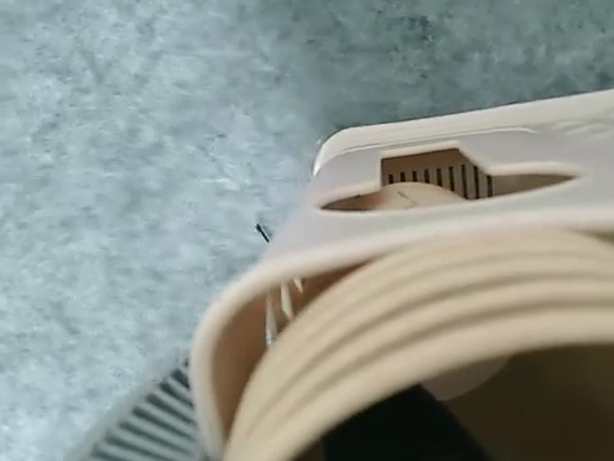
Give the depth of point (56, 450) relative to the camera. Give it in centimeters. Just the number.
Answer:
27.5
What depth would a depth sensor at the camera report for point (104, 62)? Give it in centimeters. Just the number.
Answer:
22.4
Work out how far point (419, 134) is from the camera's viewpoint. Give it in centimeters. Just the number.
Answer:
22.5
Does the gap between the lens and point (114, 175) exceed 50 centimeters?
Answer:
no
